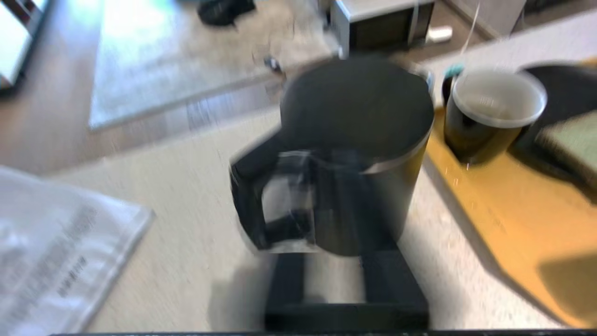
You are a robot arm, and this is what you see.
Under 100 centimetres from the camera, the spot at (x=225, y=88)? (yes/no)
no
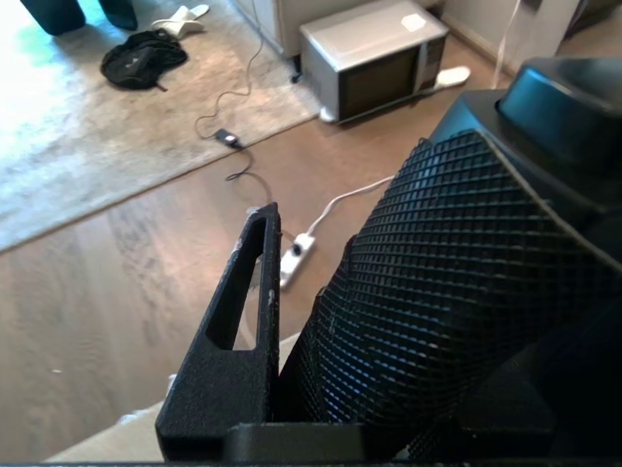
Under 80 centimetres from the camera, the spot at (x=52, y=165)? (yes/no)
no
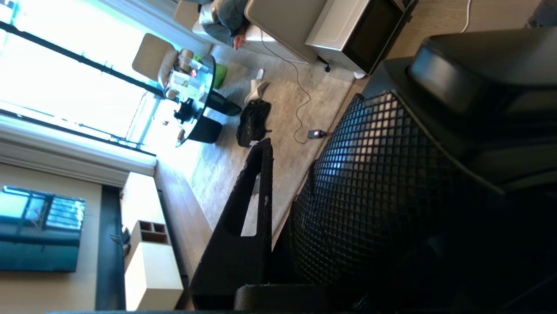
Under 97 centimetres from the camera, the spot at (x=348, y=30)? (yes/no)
no
